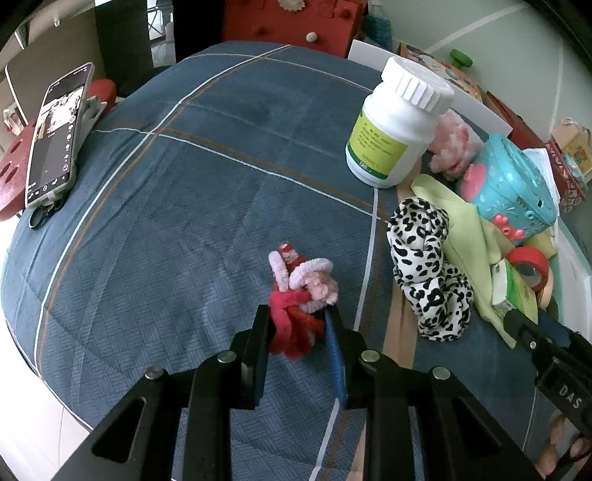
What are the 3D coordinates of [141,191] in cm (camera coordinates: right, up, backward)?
(-11.1, 3.7, -14.5)

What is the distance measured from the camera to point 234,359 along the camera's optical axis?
7.2 cm

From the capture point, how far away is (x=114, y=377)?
0.089 metres

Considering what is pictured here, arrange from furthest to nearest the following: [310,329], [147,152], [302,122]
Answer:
[302,122], [147,152], [310,329]

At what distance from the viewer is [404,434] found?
0.125 feet

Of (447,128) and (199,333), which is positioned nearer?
(199,333)

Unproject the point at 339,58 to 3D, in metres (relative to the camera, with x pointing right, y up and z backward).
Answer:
(0.080, 0.336, -0.340)

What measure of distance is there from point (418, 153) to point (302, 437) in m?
0.195

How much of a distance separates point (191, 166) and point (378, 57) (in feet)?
1.438

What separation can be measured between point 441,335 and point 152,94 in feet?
1.170

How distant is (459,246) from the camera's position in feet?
0.532

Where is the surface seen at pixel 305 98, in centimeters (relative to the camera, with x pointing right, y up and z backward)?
(1.1, 15.3, -22.5)

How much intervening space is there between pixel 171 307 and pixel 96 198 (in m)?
0.111

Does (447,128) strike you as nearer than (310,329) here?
No

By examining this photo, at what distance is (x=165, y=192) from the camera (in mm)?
148

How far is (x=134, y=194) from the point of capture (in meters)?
0.142

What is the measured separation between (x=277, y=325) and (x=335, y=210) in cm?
9.5

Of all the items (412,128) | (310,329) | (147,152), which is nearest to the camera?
(310,329)

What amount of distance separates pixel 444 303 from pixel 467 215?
94 millimetres

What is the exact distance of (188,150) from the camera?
0.550ft

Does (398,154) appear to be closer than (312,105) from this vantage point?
Yes

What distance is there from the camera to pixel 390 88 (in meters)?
0.119

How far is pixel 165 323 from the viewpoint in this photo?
0.113m
